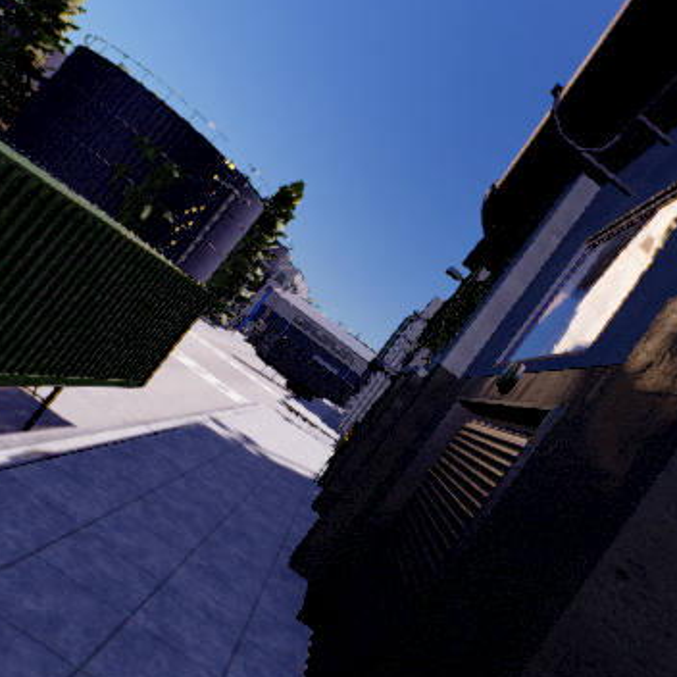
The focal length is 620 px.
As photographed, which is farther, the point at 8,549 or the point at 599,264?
the point at 599,264

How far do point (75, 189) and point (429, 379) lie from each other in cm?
4381

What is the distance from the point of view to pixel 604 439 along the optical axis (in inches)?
106

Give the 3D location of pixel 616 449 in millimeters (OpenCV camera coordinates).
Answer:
(1221, 488, 2513)

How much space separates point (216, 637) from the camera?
25.6ft

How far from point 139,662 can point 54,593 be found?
3.73 feet

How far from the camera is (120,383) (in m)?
12.0

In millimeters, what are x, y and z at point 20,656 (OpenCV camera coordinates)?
(-2658, 2742, 5550)

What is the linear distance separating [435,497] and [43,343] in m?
5.53

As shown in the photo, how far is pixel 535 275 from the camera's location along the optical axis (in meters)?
12.2

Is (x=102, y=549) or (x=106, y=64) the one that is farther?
(x=106, y=64)

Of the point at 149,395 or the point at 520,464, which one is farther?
the point at 149,395

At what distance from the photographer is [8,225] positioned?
6.48m

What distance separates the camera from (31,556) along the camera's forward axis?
7.08 meters

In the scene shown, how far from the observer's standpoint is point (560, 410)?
5.11m

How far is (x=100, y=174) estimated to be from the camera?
49317mm

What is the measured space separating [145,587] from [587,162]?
8.44 m

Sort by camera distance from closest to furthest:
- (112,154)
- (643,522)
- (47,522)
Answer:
(643,522), (47,522), (112,154)

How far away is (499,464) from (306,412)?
40056mm

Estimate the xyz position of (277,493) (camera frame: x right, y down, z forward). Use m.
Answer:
(-1.54, 4.29, 16.99)

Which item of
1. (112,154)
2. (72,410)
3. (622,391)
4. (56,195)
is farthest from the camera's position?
(112,154)

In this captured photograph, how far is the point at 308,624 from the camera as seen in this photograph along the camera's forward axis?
986 cm

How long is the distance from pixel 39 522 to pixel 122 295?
11.1ft
